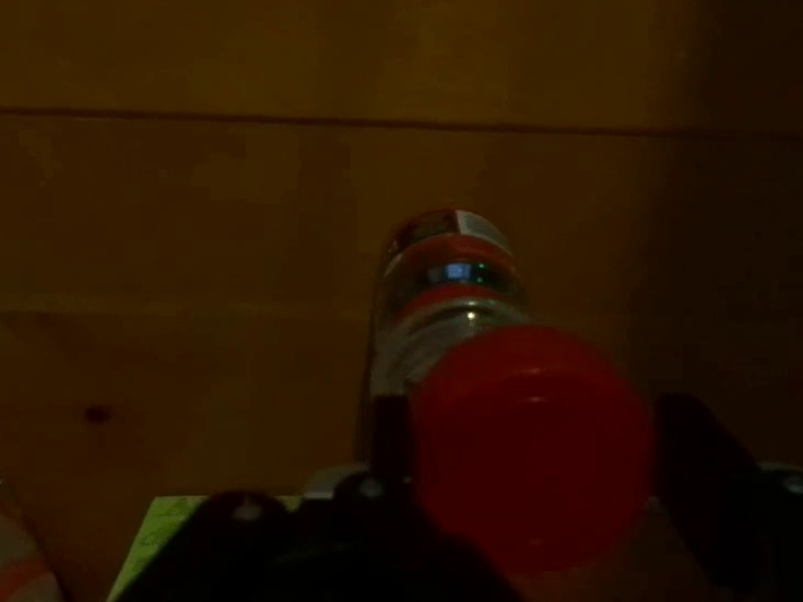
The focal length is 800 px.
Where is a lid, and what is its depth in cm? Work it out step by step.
Pixel: (533, 426)
Endpoints: (528, 326), (538, 570)
Size in the image = √((538 - 528)² + (570 - 326)²) = 244 px
Physical size ≈ 5.2 cm
Depth = focal length × physical size / size in the image = 800 × 5.2 / 244 = 17.0 cm
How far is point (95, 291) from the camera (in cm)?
33.3
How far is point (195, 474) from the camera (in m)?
0.37
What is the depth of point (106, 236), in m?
0.32
